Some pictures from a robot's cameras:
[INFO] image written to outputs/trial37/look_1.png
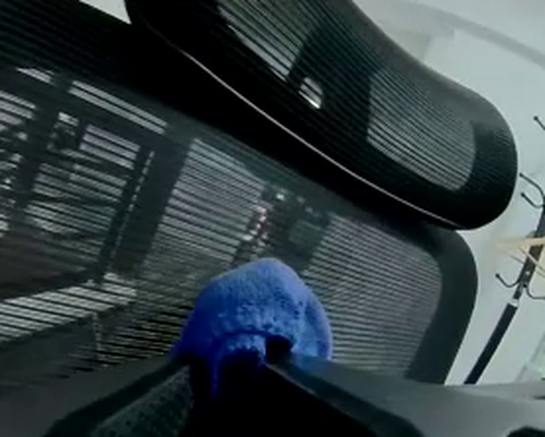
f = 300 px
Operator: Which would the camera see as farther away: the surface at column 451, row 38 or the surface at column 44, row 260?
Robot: the surface at column 451, row 38
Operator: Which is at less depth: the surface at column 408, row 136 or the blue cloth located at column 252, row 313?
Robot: the blue cloth located at column 252, row 313
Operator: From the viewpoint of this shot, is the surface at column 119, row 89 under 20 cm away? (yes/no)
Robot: yes
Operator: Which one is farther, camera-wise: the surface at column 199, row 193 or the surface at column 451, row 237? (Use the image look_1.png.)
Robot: the surface at column 451, row 237
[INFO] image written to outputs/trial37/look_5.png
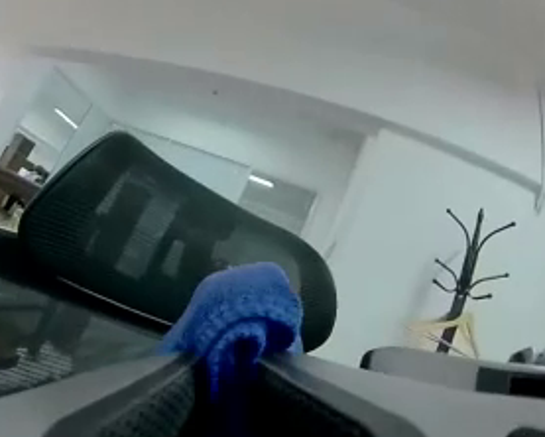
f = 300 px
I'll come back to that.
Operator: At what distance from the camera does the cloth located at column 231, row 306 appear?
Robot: 9.4 cm
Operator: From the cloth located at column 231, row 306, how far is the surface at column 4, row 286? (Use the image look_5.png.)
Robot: 21.5 cm
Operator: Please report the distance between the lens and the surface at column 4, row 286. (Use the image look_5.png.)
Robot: 17.7 cm
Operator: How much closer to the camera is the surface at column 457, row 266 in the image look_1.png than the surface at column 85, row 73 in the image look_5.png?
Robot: 274.5 cm
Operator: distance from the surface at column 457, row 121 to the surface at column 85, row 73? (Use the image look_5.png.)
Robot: 395.2 cm
